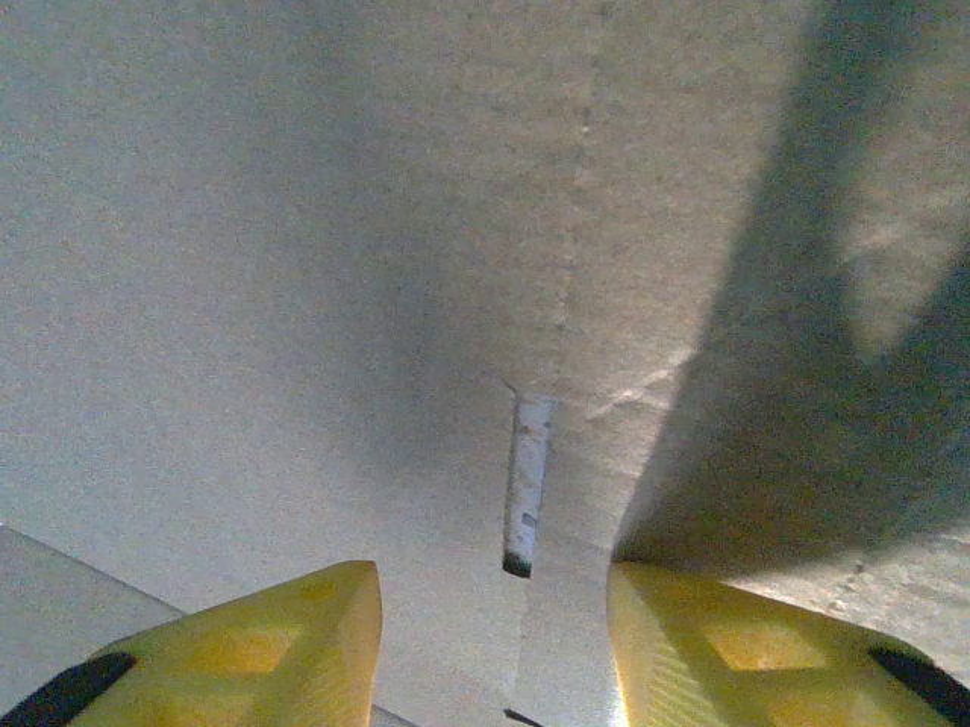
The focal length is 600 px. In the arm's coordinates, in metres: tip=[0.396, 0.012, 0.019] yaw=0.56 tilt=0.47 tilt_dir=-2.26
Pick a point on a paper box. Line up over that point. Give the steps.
Paper box: pixel (303, 258)
Where the gripper would land: (521, 542)
Error right in the picture ≈ -0.034 m
Error up in the picture ≈ 0.047 m
Picture right, in the arm's axes = (cos(yaw), sin(yaw)) = (cos(0.56), sin(0.56)) = (0.847, 0.531)
Picture up, in the arm's axes = (-sin(yaw), cos(yaw)) = (-0.531, 0.847)
Move = error right × picture right + error up × picture up = -0.034 × (0.847, 0.531) + 0.047 × (-0.531, 0.847) = (-0.054, 0.022) m
New position = tip + move = (0.396, 0.012) + (-0.054, 0.022) = (0.342, 0.034) m
Length of the move = √((-0.054)² + 0.022²) = 0.058 m
Lined up to begin with (within 0.02 m)? 0.058 ≥ 0.02, so no
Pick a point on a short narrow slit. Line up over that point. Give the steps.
Short narrow slit: pixel (526, 485)
Where the gripper would land: (521, 542)
Error right in the picture ≈ 0.001 m
Error up in the picture ≈ 0.015 m
Picture right, in the arm's axes = (cos(yaw), sin(yaw)) = (cos(0.56), sin(0.56)) = (0.847, 0.531)
Picture up, in the arm's axes = (-sin(yaw), cos(yaw)) = (-0.531, 0.847)
Move = error right × picture right + error up × picture up = 0.001 × (0.847, 0.531) + 0.015 × (-0.531, 0.847) = (-0.007, 0.013) m
New position = tip + move = (0.396, 0.012) + (-0.007, 0.013) = (0.389, 0.025) m
Length of the move = √((-0.007)² + 0.013²) = 0.015 m
Lined up to begin with (within 0.02 m)? 0.015 < 0.02, so yes
